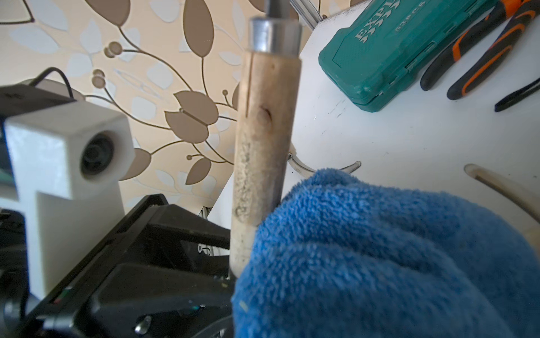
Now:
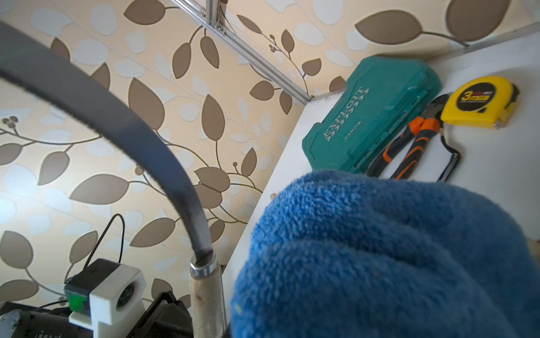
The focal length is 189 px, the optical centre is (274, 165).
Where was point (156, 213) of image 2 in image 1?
hidden
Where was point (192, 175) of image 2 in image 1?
[171, 99]
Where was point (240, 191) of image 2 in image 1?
[231, 127]
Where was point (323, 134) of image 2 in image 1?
[354, 36]
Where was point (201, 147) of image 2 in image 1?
[183, 63]
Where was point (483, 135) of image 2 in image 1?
out of view
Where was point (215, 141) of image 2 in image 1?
[201, 58]
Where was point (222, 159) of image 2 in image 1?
[209, 83]
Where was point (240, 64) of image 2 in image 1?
out of view
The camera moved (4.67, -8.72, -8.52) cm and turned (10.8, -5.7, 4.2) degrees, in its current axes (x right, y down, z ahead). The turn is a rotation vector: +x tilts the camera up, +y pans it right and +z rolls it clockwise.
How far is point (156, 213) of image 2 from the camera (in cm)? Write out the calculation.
Same point in image 1: hidden, so can't triangulate
Estimated depth: about 69.0 cm
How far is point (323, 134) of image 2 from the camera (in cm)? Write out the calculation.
Same point in image 1: (354, 36)
Lens distortion: small, but non-square pixels can throw off triangulation
Estimated depth: about 43.0 cm
